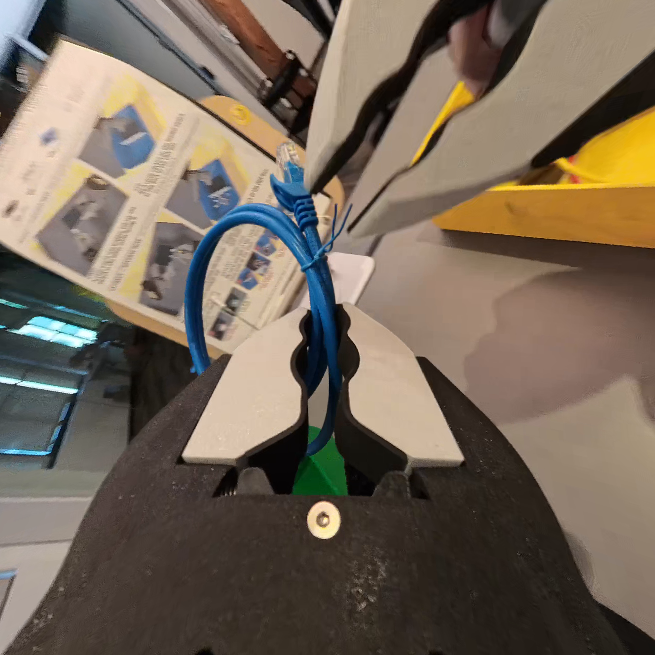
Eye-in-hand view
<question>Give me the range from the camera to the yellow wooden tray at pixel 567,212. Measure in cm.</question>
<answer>around 26 cm</answer>
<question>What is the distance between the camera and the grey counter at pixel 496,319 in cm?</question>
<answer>around 33 cm</answer>
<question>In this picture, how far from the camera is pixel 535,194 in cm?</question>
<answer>around 26 cm</answer>
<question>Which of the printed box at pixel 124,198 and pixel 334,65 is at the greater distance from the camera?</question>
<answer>the printed box at pixel 124,198</answer>
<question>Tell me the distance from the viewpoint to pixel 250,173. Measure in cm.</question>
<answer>around 39 cm</answer>
